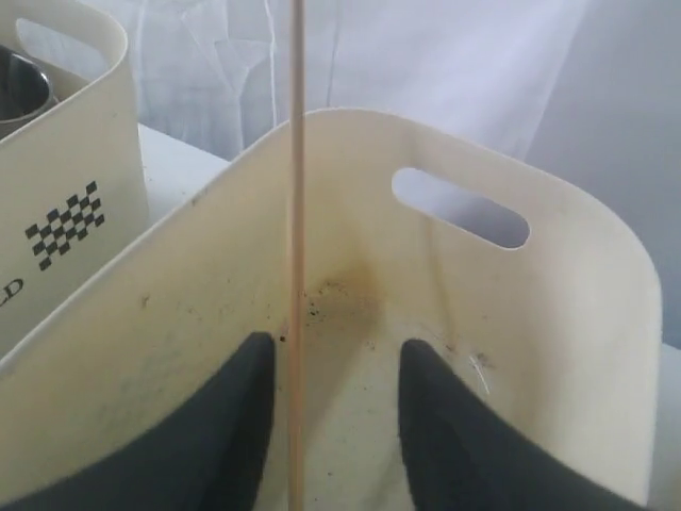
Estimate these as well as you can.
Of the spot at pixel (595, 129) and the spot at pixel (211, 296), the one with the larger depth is the spot at pixel (595, 129).
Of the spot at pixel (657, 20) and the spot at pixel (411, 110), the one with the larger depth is the spot at pixel (411, 110).
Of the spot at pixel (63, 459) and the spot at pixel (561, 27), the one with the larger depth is the spot at pixel (561, 27).
